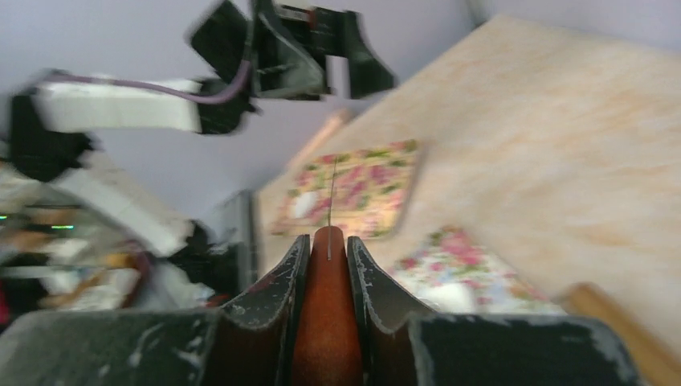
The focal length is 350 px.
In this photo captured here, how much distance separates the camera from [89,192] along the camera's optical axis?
19.47 inches

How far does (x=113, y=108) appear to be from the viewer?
0.432 metres

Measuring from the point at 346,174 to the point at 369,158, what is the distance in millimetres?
55

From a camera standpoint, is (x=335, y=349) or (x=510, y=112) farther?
(x=510, y=112)

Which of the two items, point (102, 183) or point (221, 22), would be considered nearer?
point (221, 22)

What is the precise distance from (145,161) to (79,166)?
38.1 centimetres

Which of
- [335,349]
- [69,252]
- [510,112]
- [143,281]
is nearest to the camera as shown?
[335,349]

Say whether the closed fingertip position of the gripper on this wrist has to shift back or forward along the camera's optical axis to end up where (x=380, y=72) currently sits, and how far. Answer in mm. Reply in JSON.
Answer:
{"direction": "forward", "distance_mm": 209}

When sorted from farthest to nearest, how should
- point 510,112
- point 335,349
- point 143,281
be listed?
point 143,281 > point 510,112 > point 335,349

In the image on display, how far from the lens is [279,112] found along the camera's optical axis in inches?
33.75

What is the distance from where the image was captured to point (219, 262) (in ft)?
2.186

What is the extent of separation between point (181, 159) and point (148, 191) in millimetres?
320

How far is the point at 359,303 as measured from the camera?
83 mm

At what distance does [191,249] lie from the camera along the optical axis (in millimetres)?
600

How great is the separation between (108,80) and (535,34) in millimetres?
700

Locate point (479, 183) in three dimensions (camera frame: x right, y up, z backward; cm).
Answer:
(19.8, 1.7, -49.3)

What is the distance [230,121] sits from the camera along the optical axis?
44.5 centimetres

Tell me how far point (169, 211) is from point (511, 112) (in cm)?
58.4

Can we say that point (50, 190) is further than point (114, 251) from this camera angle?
No

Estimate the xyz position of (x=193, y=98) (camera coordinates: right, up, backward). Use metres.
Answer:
(-0.181, 0.119, -0.426)

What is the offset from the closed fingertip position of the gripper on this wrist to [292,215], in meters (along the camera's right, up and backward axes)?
(-0.093, -0.019, -0.551)

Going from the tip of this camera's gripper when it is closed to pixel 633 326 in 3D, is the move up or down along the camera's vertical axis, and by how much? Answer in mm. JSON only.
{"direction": "down", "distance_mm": 87}

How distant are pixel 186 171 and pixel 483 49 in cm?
74.3

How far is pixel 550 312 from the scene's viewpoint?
344 millimetres

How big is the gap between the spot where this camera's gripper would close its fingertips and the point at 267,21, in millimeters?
254

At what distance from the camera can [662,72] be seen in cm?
44.2

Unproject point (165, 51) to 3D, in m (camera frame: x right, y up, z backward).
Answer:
(-0.365, 0.299, -0.718)
